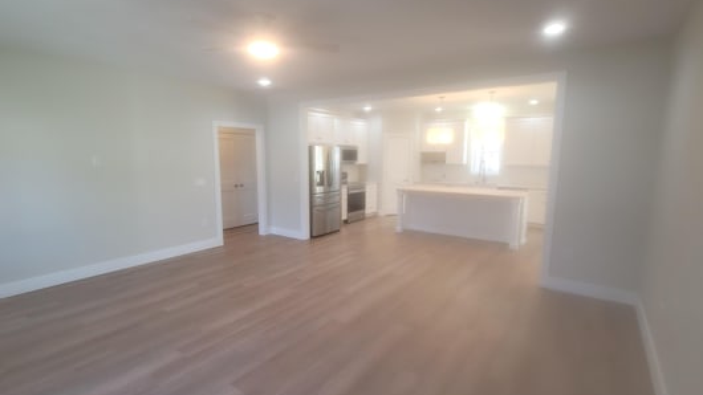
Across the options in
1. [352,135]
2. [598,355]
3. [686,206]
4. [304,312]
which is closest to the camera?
[686,206]

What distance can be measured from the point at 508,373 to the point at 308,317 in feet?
5.89

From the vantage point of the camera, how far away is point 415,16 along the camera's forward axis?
303 cm

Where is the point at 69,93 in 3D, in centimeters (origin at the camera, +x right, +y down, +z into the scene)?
(-345, -127, 435)

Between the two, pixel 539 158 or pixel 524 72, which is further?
pixel 539 158

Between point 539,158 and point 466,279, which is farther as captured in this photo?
point 539,158

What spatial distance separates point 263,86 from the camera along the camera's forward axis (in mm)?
6190

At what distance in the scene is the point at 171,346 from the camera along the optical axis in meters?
2.95

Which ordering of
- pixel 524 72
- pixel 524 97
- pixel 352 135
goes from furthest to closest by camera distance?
1. pixel 352 135
2. pixel 524 97
3. pixel 524 72

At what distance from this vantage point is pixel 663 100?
3707mm

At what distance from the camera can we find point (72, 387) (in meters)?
2.41

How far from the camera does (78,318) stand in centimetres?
344

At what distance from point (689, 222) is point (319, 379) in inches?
101

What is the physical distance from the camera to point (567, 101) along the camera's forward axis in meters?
4.16

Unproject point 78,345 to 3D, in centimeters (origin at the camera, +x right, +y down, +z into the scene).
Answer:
(-231, 125, 295)

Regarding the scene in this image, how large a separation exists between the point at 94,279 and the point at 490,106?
735cm

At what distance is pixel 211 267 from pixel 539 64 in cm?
493

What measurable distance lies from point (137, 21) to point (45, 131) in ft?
7.22

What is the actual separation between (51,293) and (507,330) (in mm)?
4966

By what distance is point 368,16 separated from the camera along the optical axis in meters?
3.02

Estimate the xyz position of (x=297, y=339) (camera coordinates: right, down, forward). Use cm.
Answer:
(-47, 123, 308)

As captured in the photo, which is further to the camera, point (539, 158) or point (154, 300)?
point (539, 158)

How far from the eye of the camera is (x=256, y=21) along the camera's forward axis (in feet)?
10.2
